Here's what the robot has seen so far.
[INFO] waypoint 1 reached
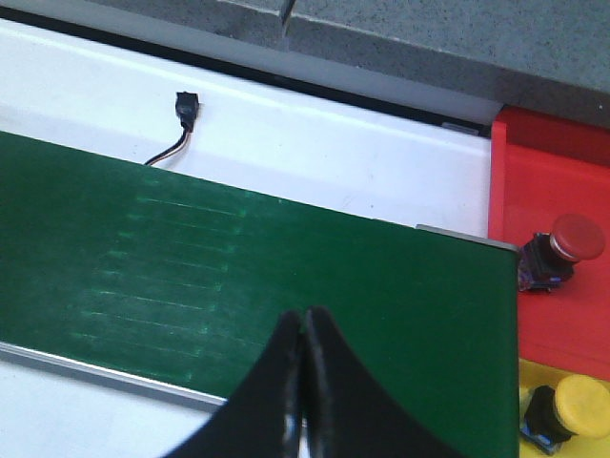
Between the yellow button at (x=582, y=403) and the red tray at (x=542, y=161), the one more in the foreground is the yellow button.
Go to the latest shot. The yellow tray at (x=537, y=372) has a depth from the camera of 34.9 cm.
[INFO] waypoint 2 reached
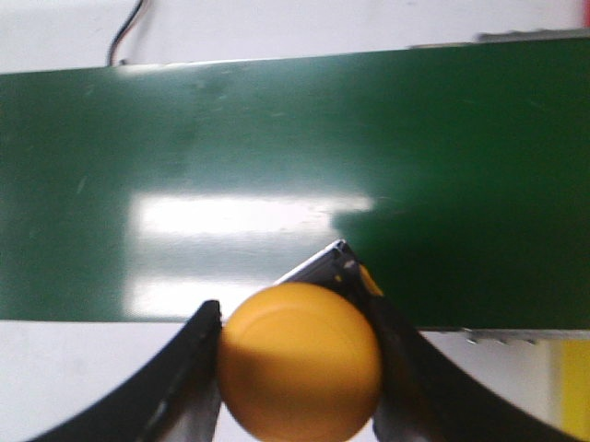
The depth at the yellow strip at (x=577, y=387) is 26.8 cm.
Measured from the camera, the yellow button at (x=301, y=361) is 9.3 cm away.
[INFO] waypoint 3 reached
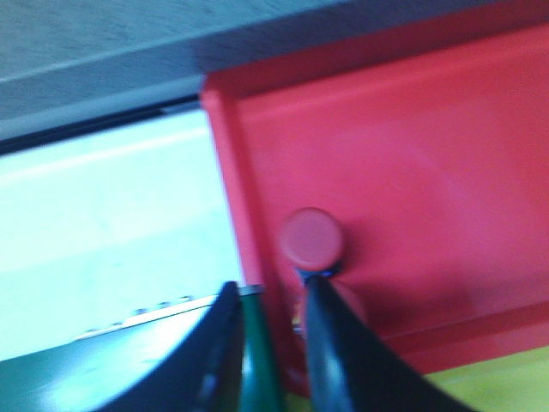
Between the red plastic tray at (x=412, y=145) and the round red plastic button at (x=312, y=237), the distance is 14.4 cm.
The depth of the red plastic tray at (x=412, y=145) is 33.5 cm.
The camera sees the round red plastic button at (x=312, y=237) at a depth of 24.1 cm.
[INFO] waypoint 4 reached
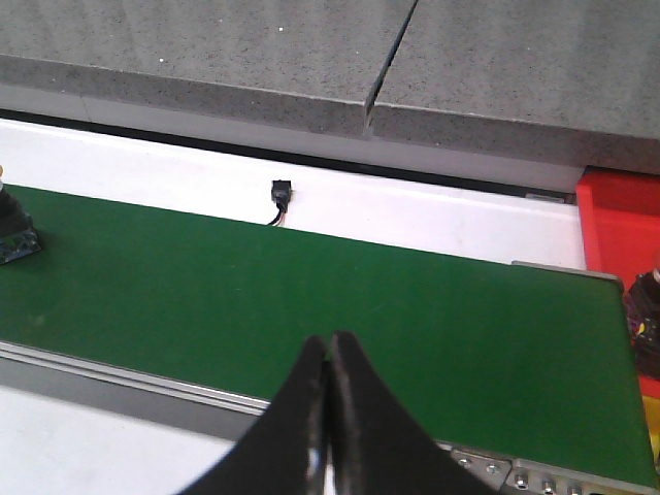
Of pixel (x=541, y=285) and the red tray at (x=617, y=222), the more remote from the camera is the red tray at (x=617, y=222).
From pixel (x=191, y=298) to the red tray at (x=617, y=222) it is 41.8 cm.
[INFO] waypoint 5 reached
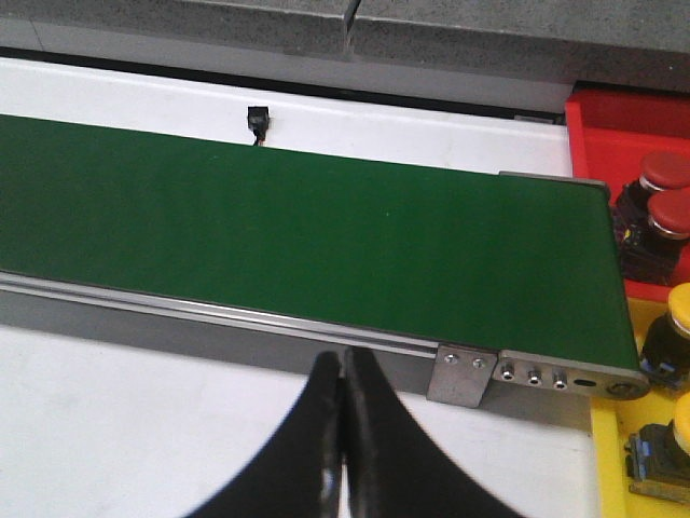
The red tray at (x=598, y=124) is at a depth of 52.6 cm.
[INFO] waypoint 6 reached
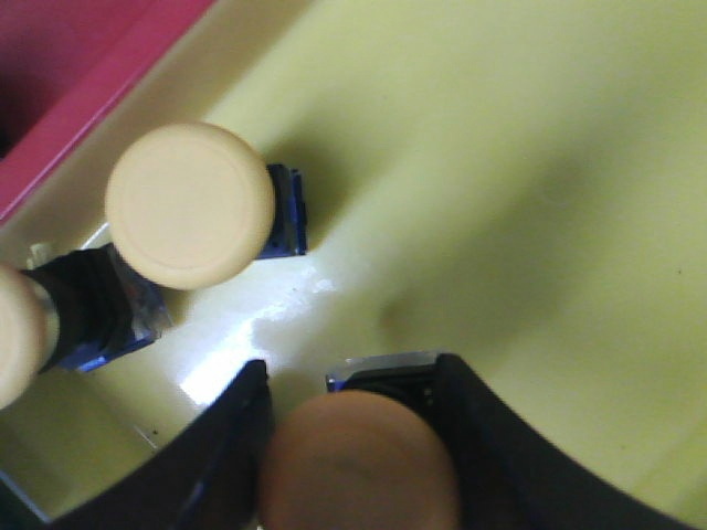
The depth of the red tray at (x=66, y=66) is 20.2 cm.
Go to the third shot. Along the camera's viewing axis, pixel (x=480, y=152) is 32.9 cm out.
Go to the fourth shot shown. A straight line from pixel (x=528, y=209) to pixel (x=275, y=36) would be 36.0 cm long.
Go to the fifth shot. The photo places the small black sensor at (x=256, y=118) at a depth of 52.8 cm.
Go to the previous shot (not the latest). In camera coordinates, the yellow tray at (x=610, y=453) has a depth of 29.8 cm.
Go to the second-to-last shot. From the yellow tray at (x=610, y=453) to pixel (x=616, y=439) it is 0.9 cm.
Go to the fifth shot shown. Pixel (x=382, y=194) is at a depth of 37.8 cm.
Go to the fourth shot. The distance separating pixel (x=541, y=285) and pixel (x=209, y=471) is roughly 34.9 cm.
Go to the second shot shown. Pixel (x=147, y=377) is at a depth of 7.9 cm.
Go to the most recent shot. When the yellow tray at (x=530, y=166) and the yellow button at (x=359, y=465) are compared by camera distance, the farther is the yellow tray.
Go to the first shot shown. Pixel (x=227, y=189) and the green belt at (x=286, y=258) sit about 7.0 cm from each other.
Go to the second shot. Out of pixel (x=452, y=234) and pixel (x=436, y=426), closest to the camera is pixel (x=436, y=426).
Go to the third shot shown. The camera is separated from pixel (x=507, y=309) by 29.1 cm.
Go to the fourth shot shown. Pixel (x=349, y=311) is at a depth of 35.7 cm.
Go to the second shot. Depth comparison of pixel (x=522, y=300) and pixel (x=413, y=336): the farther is pixel (x=522, y=300).
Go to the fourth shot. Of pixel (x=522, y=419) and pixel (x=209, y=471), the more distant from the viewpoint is pixel (x=522, y=419).
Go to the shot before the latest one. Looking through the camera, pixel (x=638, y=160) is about 50.0 cm away.
